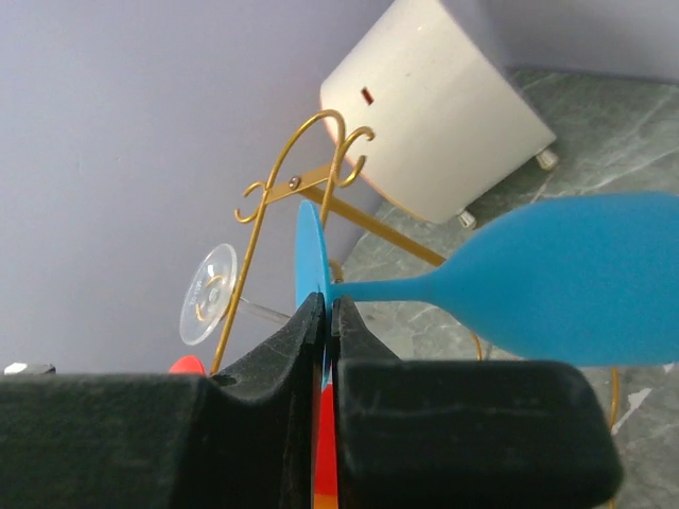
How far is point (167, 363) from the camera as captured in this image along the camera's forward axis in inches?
31.02

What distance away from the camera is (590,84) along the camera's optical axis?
0.51 metres

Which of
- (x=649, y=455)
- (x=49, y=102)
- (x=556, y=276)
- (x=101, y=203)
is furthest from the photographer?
(x=101, y=203)

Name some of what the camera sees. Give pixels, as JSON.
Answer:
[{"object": "blue wine glass", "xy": [552, 286]}]

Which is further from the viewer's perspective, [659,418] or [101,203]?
[101,203]

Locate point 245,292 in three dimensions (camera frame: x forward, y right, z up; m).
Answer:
(0.782, -0.191, -0.076)

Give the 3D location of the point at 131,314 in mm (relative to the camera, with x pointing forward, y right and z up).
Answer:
(718, -375, -109)

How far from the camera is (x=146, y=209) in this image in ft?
2.14

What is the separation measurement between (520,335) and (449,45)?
0.32 meters

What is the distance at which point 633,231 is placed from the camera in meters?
0.16

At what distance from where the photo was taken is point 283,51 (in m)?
0.62

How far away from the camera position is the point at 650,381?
0.36 metres

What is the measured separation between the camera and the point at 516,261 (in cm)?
16.5

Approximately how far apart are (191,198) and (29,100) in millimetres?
239

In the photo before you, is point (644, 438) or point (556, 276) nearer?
point (556, 276)

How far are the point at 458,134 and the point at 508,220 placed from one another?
0.27 m

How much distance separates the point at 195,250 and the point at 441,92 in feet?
1.61

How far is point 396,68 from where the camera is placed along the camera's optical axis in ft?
1.37
